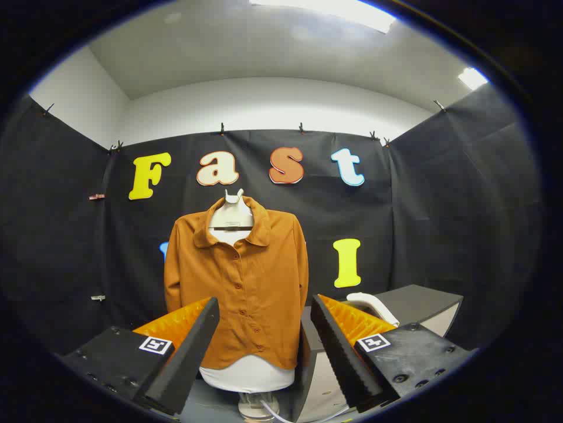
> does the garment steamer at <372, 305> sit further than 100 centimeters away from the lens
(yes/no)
No
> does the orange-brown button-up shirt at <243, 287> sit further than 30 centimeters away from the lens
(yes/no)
Yes
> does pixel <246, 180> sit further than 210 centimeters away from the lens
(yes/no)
No
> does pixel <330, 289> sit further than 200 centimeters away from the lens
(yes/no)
No
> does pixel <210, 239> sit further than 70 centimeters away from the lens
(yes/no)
No
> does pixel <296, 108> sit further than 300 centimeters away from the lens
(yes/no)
No
